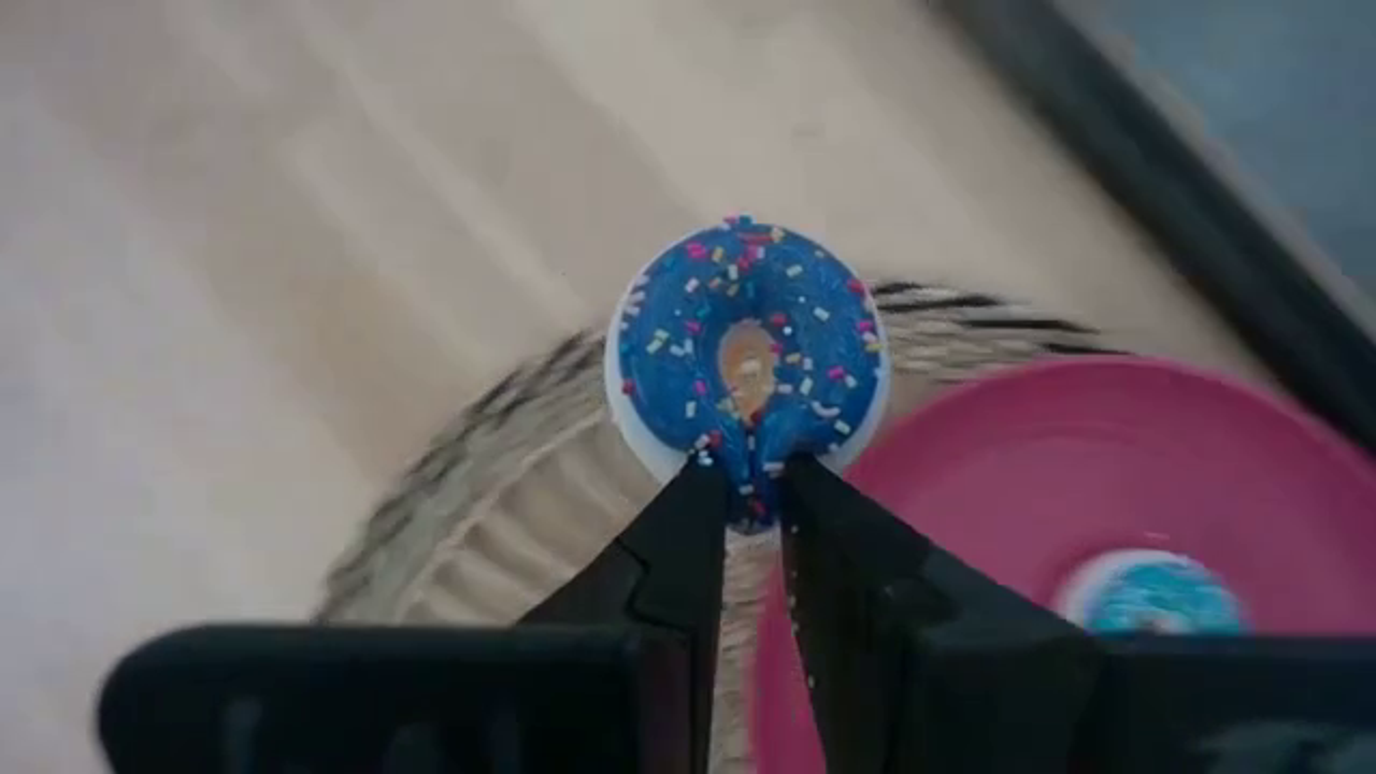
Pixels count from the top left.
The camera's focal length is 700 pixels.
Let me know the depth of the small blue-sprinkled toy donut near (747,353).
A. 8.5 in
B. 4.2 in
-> B.
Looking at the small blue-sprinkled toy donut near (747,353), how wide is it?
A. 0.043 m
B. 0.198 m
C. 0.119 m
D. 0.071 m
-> A.
